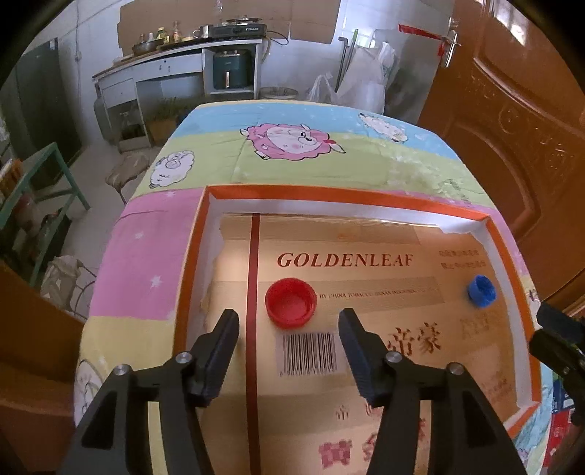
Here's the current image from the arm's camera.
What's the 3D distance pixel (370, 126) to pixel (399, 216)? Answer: Approximately 9.3 inches.
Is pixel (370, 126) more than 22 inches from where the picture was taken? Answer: no
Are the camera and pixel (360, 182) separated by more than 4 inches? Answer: yes
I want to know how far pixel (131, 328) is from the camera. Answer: It's roughly 4.7 inches from the lens.
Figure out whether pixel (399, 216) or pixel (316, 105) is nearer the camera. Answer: Pixel (399, 216) is in front.
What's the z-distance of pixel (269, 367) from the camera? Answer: Close to 4.7 inches.
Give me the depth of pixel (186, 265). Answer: About 4.7 inches.
